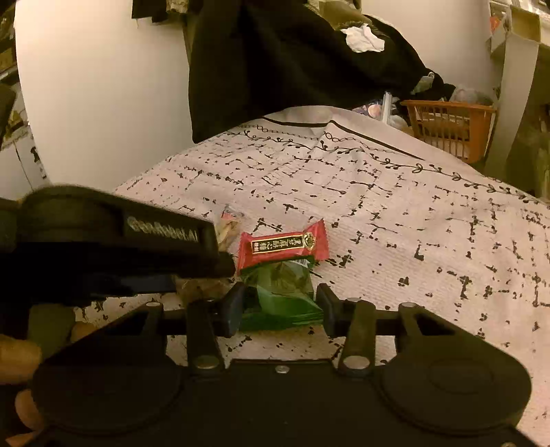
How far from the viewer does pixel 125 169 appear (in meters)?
1.141

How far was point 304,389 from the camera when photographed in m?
0.048

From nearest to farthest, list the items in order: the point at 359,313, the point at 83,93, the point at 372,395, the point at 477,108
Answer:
1. the point at 372,395
2. the point at 359,313
3. the point at 477,108
4. the point at 83,93

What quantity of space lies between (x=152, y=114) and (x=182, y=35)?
49.6 cm

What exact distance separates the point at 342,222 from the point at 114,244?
16.5 centimetres

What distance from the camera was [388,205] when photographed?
0.221m

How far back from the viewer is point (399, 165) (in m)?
0.275

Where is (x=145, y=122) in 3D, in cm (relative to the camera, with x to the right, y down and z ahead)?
(-72.3, -55.1, 113.7)

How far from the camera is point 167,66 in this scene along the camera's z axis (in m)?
1.093

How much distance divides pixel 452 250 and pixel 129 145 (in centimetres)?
139.8

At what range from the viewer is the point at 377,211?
217 millimetres

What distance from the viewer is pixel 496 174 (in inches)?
13.56

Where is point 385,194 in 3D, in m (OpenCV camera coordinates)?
(0.100, -0.032, 0.235)

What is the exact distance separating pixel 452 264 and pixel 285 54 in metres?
0.364

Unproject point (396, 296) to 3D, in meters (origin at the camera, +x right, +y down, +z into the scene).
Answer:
(0.074, 0.045, 0.151)

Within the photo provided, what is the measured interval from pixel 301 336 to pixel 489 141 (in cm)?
43.4

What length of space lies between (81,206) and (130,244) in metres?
0.020

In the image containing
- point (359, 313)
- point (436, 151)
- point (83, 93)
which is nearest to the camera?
point (359, 313)

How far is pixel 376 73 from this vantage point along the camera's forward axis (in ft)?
1.340

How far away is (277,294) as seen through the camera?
130mm

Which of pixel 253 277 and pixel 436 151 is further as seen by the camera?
pixel 436 151

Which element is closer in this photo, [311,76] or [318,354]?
[318,354]

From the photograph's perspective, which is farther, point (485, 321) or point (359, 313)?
point (485, 321)
